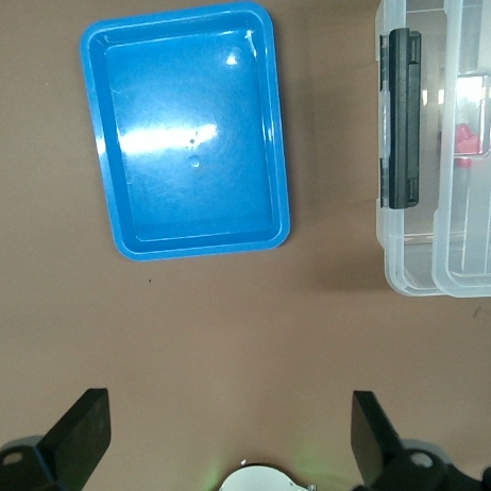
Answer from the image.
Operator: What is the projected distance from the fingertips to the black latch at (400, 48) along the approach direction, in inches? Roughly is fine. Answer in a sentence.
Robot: In the pointing direction, the distance still to close between the jaws and the black latch at (400, 48) is 11 in.
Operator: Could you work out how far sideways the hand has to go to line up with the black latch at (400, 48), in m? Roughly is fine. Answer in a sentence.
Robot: In the left-right direction, the black latch at (400, 48) is displaced from the claw by 0.15 m right.
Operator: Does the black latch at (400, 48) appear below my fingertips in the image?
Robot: No.
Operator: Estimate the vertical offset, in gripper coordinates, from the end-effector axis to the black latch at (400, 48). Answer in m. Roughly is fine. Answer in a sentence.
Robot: In gripper coordinates, the vertical correction needed to align with the black latch at (400, 48) is 0.25 m up.
